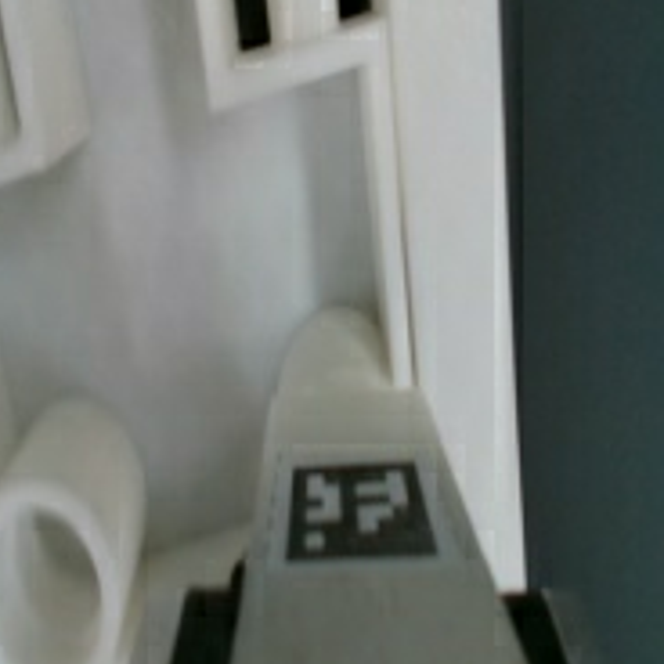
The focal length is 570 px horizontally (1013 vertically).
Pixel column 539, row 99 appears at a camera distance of 14.4 centimeters.
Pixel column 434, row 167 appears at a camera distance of 11.8 centimeters.
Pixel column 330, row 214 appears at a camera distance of 14.5 centimeters.
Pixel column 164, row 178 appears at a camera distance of 14.0 centimeters.
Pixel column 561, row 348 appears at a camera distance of 15.7 centimeters.
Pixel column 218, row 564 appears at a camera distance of 15.2 centimeters.
